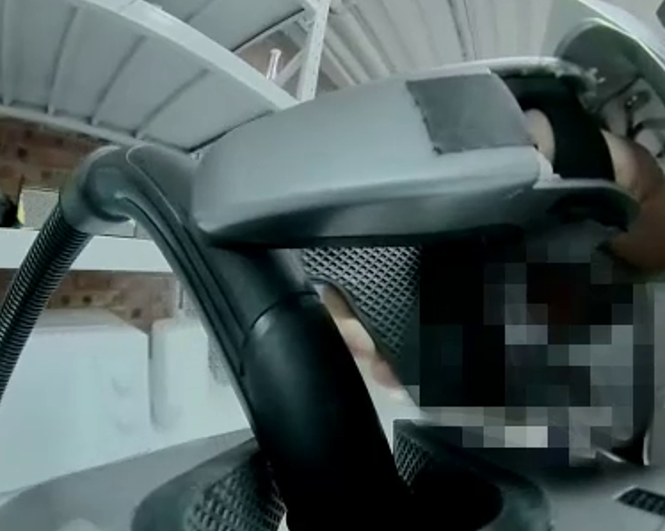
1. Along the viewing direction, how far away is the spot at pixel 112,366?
Around 36.0 centimetres.
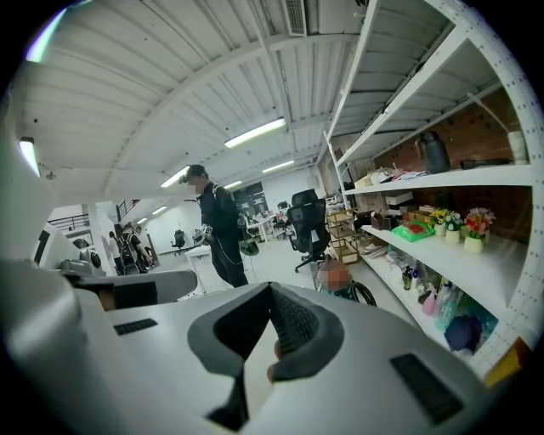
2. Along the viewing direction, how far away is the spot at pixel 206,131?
Around 206.3 centimetres.
